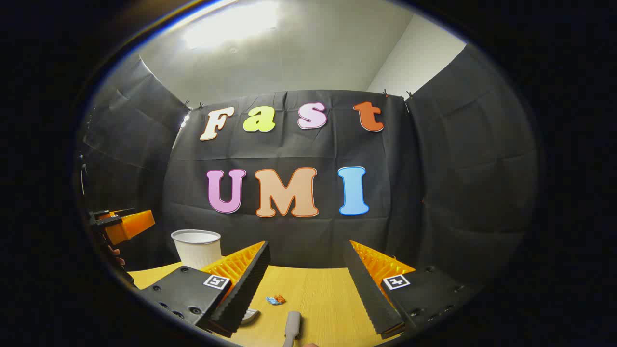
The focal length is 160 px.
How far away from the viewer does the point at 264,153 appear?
88.1cm

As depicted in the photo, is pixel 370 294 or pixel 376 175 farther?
pixel 376 175

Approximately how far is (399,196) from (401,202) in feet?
0.116

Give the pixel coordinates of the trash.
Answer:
(275, 299)

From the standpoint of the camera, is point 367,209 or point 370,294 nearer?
point 370,294

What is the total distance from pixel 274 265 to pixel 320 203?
0.462 m

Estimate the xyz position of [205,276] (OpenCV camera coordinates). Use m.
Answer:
(-0.058, 0.058, 0.065)

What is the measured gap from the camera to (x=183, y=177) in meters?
0.893

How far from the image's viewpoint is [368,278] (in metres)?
0.082

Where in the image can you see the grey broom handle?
[291,327]

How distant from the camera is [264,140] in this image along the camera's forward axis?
0.913 meters

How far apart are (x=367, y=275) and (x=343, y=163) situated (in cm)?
79.1

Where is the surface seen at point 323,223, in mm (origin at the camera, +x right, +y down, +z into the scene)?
(93, 195, 772)

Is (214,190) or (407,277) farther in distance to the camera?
(214,190)

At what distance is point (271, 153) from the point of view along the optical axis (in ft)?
2.873

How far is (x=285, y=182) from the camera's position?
83.0cm

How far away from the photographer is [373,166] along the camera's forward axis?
0.804m

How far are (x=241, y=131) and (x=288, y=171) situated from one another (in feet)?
1.580

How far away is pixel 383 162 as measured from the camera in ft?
2.625

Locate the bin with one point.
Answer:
[198,248]
